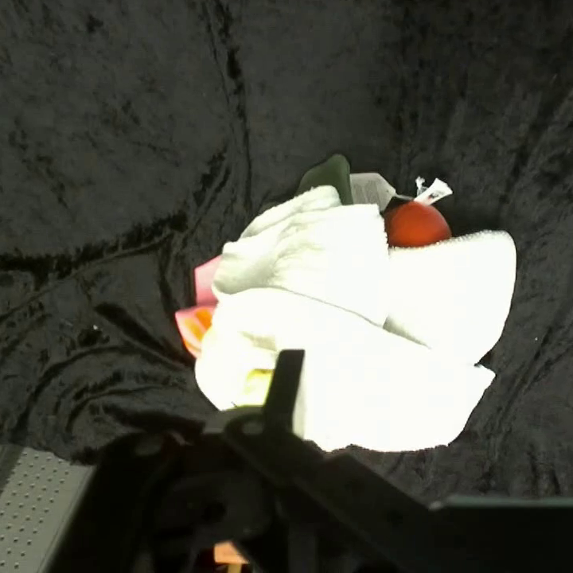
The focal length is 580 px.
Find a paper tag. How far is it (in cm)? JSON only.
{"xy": [374, 192], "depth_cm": 50.5}
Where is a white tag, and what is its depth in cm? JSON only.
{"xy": [431, 193], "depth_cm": 48.4}
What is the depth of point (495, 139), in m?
0.486
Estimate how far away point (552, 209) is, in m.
0.518
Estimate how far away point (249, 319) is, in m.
0.447
